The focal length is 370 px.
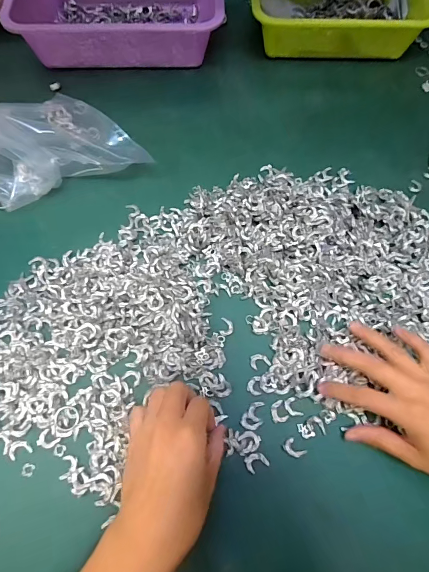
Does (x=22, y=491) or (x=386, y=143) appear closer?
(x=22, y=491)

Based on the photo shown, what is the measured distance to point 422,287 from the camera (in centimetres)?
39.6

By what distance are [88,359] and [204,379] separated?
0.376ft

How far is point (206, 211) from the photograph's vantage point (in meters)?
0.427

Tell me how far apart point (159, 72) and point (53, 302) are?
402 millimetres

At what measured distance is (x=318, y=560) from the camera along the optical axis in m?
0.306

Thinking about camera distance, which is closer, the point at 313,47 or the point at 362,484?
the point at 362,484

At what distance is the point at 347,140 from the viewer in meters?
0.504

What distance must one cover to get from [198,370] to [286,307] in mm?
111

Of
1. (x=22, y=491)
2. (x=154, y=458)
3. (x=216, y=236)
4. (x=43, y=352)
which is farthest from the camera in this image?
(x=216, y=236)

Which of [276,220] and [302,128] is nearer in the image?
[276,220]

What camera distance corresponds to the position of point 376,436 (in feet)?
1.050

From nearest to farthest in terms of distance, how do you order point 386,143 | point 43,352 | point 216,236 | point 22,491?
point 22,491
point 43,352
point 216,236
point 386,143

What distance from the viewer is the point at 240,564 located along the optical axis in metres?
0.299

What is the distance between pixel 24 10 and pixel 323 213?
55.0 cm

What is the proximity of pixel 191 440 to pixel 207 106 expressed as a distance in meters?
0.447

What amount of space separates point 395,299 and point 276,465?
205 millimetres

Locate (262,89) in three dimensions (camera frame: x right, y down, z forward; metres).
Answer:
(0.070, -0.288, 0.528)

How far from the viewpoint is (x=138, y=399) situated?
1.134 ft

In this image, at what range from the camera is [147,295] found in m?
0.376

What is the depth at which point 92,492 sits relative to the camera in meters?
0.313

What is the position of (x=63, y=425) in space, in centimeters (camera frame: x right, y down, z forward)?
(-13.5, 12.4, 33.4)

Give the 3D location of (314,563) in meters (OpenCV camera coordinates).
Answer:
(0.079, 0.219, 0.305)
